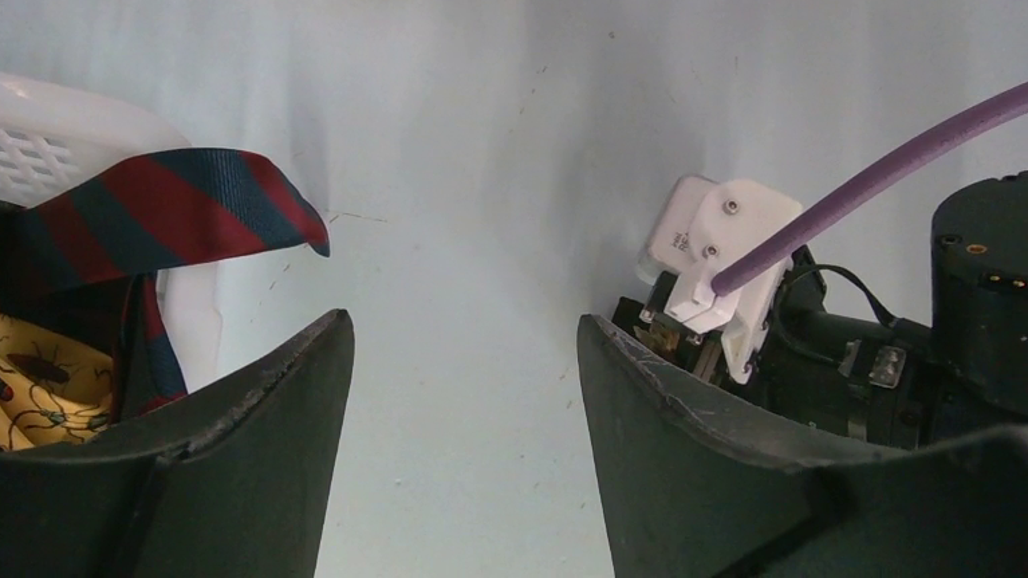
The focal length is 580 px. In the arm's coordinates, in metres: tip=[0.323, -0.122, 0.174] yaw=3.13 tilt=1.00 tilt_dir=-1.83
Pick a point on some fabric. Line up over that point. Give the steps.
Fabric: pixel (8, 386)
Spot straight below the gripper: (350, 312)
Offset right in the image ≈ -0.126 m
Offset up in the image ≈ -0.022 m
Image right, in the arm's axes = (cos(yaw), sin(yaw)) = (cos(3.13), sin(3.13)) = (-1.000, 0.012)
Image up, in the arm's axes = (-sin(yaw), cos(yaw)) = (-0.012, -1.000)
Move = offset right × image right + offset up × image up = -0.126 × (-1.000, 0.012) + (-0.022) × (-0.012, -1.000) = (0.126, 0.020) m
Goal = tip + move = (0.323, -0.122) + (0.126, 0.020) = (0.449, -0.102) m
Distance to move = √(0.126² + 0.020²) = 0.128 m
Lined up to begin with (within 0.02 m)? 0.128 ≥ 0.02, so no
